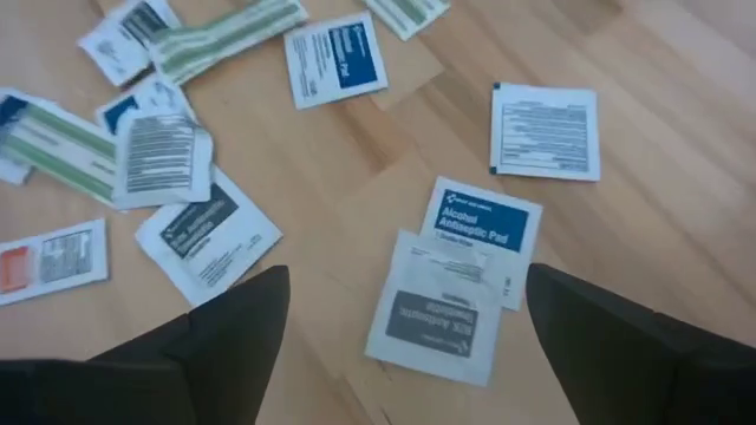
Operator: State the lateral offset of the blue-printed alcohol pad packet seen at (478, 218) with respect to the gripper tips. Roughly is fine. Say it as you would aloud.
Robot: right four centimetres
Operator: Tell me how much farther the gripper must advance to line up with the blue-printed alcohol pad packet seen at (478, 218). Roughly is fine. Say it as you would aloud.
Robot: seven centimetres
